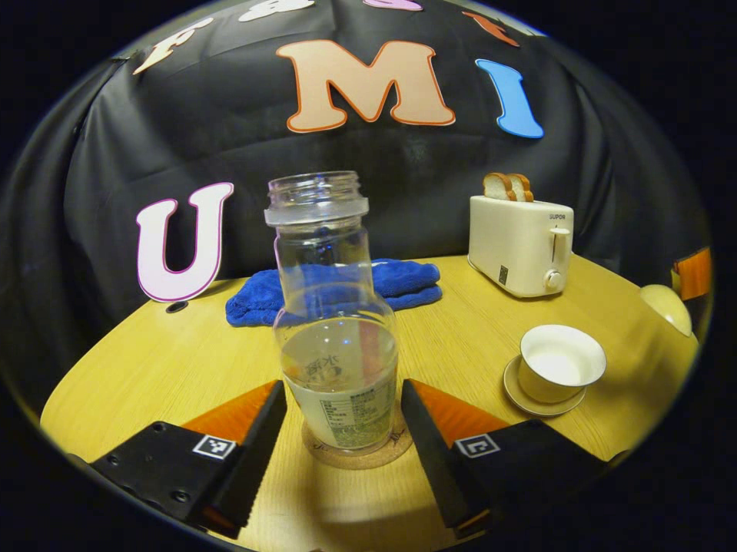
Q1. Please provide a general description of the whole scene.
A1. A clear plastic bottle stands between the two jaws of a gripper, with a blue cloth behind it. To the right are a white cup on a saucer and a cream toaster holding slices of bread. Large colourful letters decorate the black backdrop.

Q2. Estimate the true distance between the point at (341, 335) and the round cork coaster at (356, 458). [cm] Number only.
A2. 12

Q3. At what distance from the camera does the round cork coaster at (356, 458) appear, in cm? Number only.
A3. 12

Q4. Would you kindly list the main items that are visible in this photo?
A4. Bottle, coaster, blue cloth, toaster, bread, cup, saucer, decorative letters.

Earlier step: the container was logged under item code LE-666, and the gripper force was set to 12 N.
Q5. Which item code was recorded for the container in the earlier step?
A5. The recorded item code was LE-666.

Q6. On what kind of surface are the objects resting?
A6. A light wooden tabletop.

